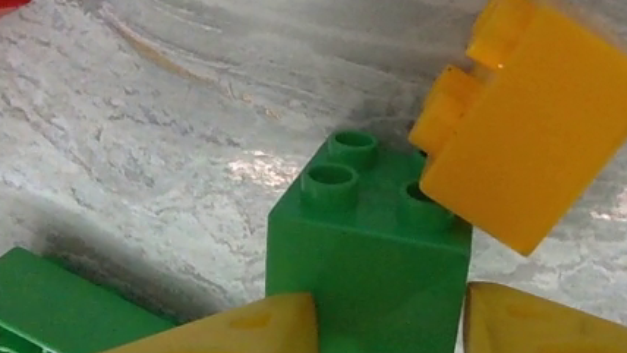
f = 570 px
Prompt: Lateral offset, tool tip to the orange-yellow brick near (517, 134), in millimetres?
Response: 17 mm to the right

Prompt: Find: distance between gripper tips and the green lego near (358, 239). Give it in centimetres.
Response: 1.7 cm

